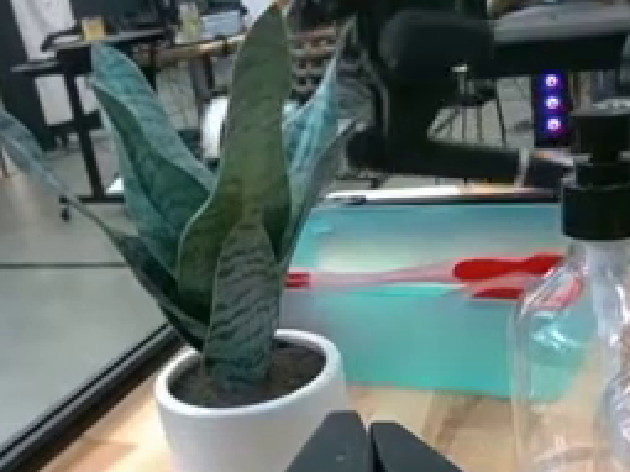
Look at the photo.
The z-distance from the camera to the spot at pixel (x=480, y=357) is 18.9 in.
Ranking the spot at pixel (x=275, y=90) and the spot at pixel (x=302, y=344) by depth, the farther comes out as the spot at pixel (x=302, y=344).
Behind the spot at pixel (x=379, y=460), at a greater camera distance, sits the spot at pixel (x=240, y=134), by 10.1 in.
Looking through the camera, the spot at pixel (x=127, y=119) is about 15.1 in away.
